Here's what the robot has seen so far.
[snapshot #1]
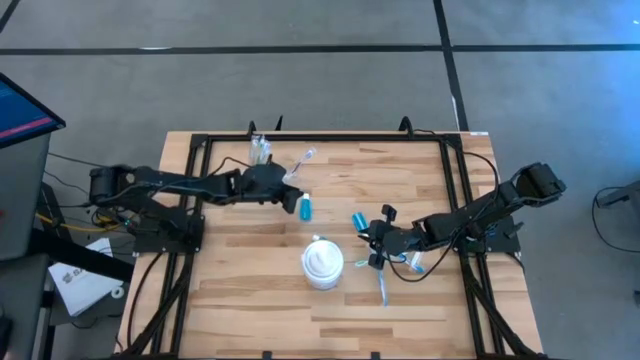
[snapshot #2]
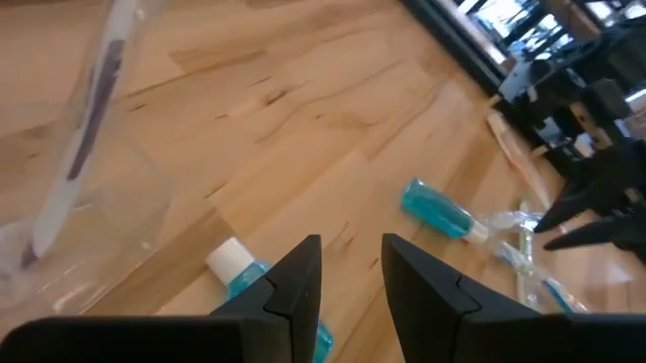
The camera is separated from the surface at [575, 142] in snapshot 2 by 52.8 centimetres.
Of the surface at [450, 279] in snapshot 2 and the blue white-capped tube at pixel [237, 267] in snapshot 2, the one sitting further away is the blue white-capped tube at pixel [237, 267] in snapshot 2.
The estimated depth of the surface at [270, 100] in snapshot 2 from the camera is 29.1 centimetres.
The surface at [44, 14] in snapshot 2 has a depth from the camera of 22.5 centimetres.
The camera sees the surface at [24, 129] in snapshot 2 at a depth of 18.7 centimetres.
